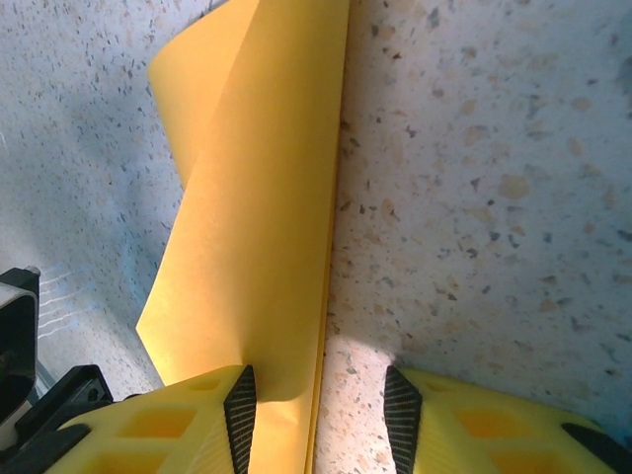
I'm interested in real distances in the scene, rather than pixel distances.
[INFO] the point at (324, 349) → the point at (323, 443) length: 37 mm.
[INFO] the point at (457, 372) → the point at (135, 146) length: 133 mm.
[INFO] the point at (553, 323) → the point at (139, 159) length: 142 mm.
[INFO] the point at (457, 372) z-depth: 79 mm.
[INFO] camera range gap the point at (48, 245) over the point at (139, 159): 142 mm.
